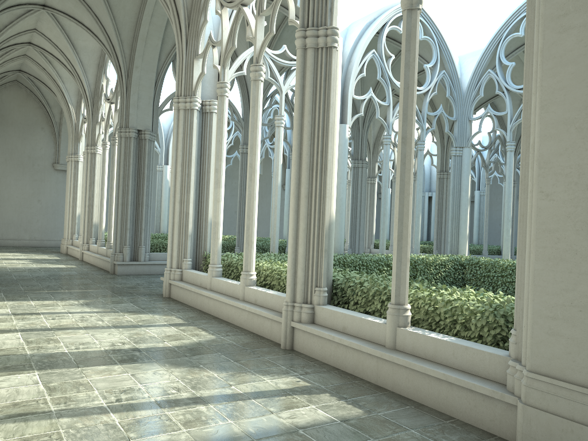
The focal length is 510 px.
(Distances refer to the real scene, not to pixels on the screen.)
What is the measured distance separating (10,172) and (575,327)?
2565 centimetres

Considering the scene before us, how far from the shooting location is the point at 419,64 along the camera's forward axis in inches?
717

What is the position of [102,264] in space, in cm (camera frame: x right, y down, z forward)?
(-582, 134, 1548)

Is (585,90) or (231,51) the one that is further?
(231,51)

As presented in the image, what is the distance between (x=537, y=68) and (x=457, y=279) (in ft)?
34.0

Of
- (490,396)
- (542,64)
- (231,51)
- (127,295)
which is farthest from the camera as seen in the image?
(127,295)

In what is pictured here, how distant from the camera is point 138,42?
13775 millimetres

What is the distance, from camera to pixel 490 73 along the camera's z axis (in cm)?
1423

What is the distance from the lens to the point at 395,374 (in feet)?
16.1

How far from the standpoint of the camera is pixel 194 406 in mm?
4298

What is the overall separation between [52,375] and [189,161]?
597cm

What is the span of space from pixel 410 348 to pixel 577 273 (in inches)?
76.6

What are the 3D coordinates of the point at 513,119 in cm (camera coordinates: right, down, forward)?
(585, -270, 1356)

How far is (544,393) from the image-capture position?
3526 millimetres

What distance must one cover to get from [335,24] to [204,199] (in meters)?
5.08

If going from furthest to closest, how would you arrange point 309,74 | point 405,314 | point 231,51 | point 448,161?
point 448,161 > point 231,51 > point 309,74 > point 405,314

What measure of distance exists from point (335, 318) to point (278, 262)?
241 cm

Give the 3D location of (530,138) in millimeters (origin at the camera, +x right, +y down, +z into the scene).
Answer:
(1796, -625, 3862)

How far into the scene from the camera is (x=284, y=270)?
25.2 ft

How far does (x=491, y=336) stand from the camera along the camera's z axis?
15.4 ft

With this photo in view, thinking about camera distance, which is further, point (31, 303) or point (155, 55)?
point (155, 55)

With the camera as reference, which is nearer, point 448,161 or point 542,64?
point 542,64

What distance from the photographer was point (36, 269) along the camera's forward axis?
567 inches
